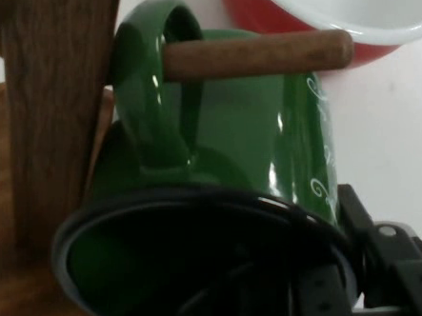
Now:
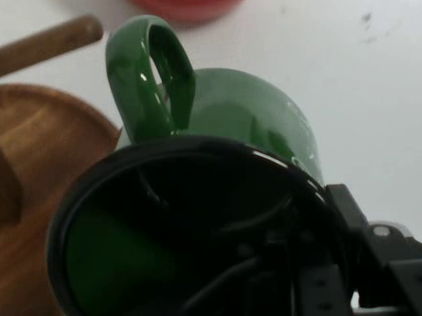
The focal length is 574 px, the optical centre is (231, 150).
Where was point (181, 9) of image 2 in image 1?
hidden
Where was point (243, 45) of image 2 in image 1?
[346, 113]
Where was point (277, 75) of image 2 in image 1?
[378, 157]
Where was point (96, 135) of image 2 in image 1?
hidden
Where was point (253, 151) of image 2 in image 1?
moved
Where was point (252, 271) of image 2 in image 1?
moved
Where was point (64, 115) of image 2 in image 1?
hidden
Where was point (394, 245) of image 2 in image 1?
on the gripper
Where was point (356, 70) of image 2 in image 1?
out of view
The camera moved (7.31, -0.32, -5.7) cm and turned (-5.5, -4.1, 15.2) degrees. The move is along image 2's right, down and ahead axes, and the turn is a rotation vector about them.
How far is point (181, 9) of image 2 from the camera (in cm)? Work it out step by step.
Match in image 1: hidden, so can't triangulate
Depth by eye ~ 35.8 cm
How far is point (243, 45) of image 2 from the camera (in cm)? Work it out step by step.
Match in image 1: (346, 113)
Lens distortion: small
Corrected for the turn = (346, 113) rotated by (5.5, 4.1, -15.2) degrees = (369, 21)
Shift in x = 369 - 243 = 126 px
Pixels from centre = 369 - 231 = 138 px
Depth = (focal length * move right - pixels from centre * move ahead) / shift = (574 * 7.31 - 138 * (-5.7)) / 126 = (4195.94 - (-786.6)) / 126 = 4982.54 / 126 = 39.5 cm
